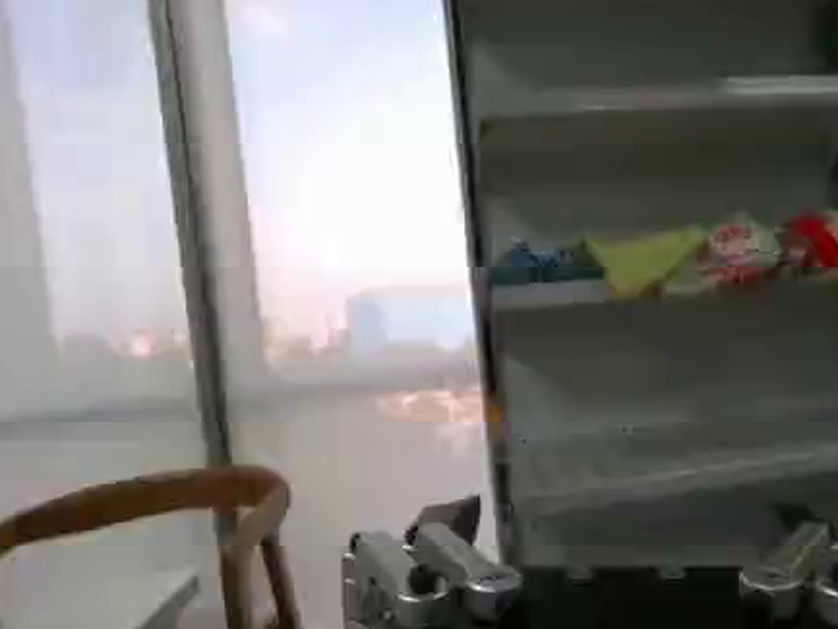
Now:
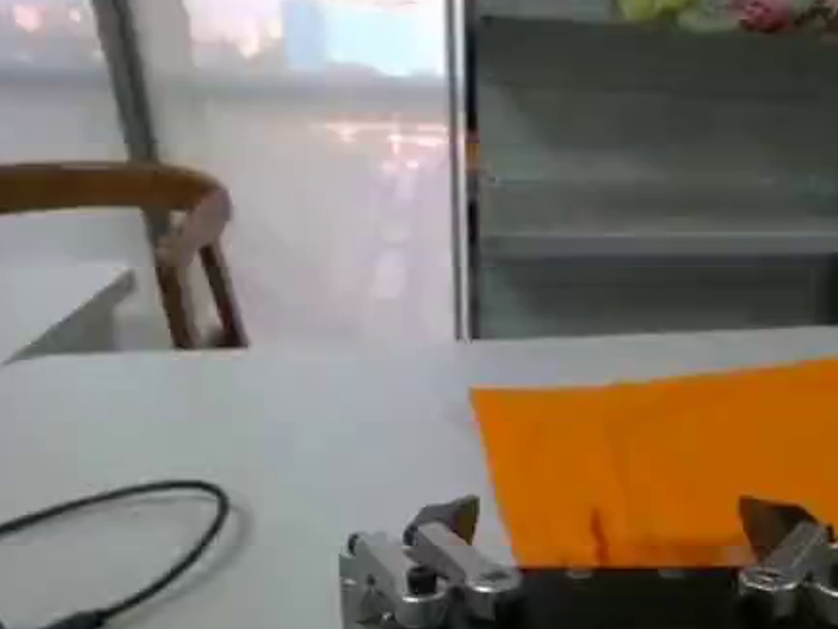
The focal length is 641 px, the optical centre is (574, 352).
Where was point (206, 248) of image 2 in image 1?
[266, 541]
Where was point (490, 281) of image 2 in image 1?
[531, 537]
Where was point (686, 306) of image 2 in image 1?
[731, 537]
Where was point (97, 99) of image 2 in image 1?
[184, 416]
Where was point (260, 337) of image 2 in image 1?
[312, 622]
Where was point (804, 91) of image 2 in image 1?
[798, 322]
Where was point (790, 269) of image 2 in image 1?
[829, 485]
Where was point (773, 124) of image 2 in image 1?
[777, 354]
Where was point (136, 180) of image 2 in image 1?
[208, 484]
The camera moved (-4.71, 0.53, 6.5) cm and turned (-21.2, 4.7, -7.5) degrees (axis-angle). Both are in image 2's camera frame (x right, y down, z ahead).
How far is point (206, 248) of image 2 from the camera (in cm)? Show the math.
Same point in image 1: (266, 541)
Lens distortion: small
Corrected for the turn = (266, 541) rotated by (21.2, -4.7, 7.5) degrees = (201, 256)
Disparity in y = 256 − 248 = 8 px, too small to triangulate
Depth by eye ≈ 113.1 cm
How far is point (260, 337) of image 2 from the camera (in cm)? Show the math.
Same point in image 1: (312, 622)
Lens distortion: small
Corrected for the turn = (312, 622) rotated by (21.2, -4.7, 7.5) degrees = (252, 338)
Disparity in x = 252 − 260 = -8 px, too small to triangulate
Depth by eye ≈ 164.0 cm
